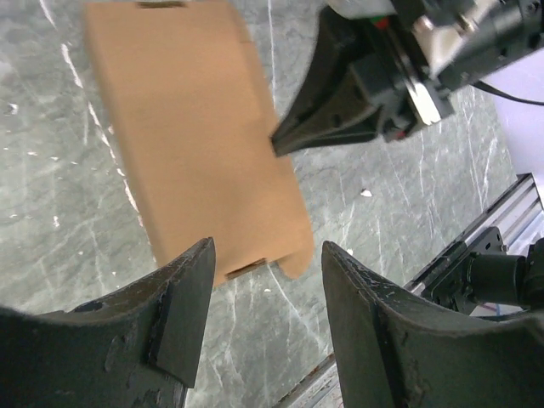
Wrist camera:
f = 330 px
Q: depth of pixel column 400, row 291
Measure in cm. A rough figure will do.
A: Its depth is about 9 centimetres.
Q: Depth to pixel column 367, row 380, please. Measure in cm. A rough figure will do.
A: Close to 8 centimetres.
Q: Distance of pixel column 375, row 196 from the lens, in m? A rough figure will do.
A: The depth is 0.37 metres.
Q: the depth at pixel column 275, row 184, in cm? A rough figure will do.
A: Its depth is about 24 centimetres.
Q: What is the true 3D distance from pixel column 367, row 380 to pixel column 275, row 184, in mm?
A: Around 168 millimetres, point to point.
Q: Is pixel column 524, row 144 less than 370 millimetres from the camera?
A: No.
